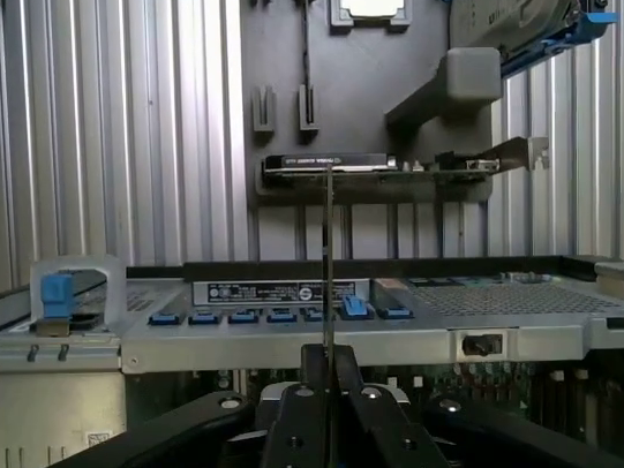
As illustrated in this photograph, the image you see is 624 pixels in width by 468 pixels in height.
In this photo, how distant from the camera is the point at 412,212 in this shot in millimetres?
393

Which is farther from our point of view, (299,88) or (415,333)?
(299,88)

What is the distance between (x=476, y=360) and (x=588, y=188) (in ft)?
0.87

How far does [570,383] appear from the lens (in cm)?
38.2

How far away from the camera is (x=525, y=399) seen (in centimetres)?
38.6

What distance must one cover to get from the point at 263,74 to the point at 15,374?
27.4 cm

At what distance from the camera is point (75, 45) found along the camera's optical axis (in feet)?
1.18

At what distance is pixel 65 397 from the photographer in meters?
0.21

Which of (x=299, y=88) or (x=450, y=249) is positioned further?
(x=450, y=249)

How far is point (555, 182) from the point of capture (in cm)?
40.3

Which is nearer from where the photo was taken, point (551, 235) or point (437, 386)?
point (437, 386)

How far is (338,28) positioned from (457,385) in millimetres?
308

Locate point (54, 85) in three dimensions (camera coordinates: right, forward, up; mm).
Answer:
(-212, 359, 122)

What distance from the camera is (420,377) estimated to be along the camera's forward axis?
36.3 centimetres

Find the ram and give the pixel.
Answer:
(328, 258)

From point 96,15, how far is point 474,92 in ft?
1.01

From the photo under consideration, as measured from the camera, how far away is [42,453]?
211mm

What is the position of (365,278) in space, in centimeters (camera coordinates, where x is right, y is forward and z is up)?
(4.3, 37.2, -3.6)
